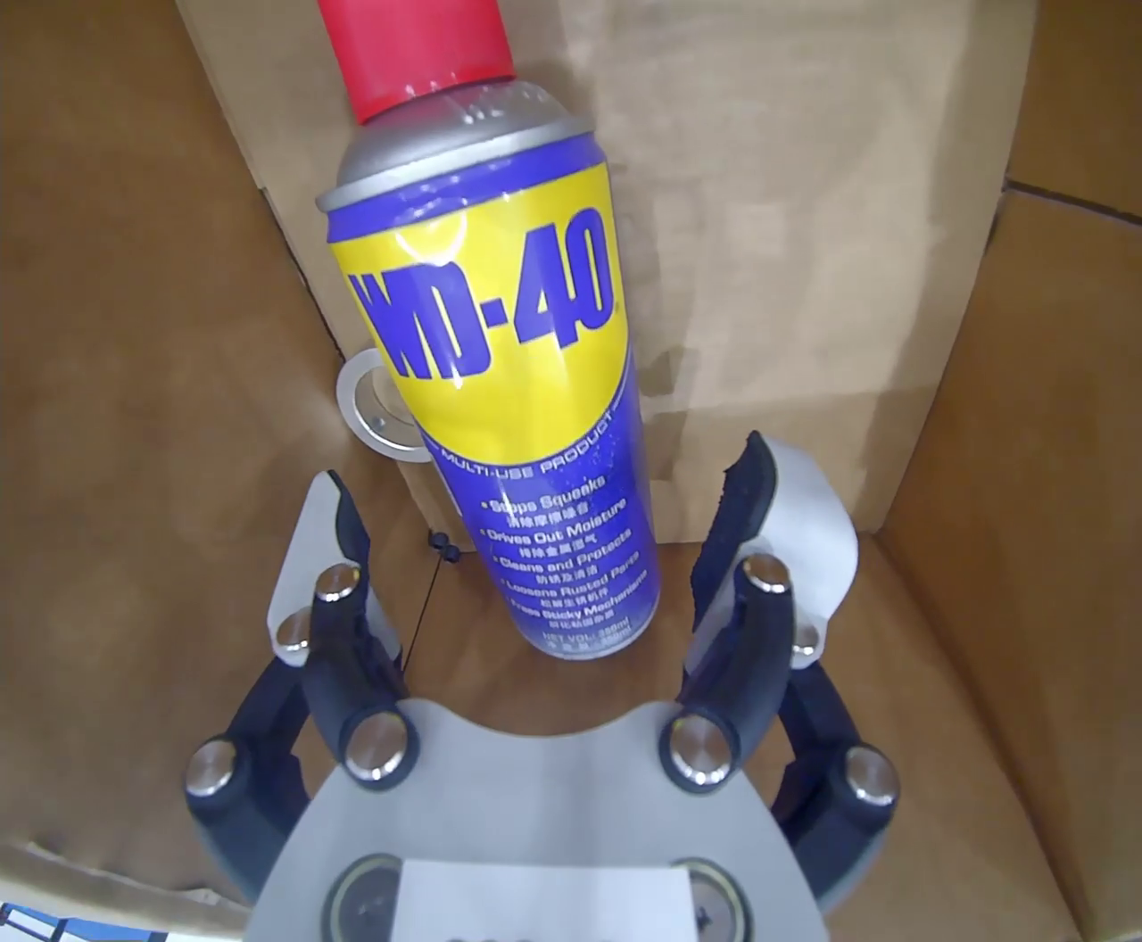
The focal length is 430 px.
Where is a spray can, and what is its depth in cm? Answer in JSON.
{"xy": [469, 210], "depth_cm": 7.1}
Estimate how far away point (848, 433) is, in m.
0.164
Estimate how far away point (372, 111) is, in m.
0.074
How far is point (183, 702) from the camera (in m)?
0.096
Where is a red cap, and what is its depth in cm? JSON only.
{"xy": [398, 50], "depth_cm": 6.7}
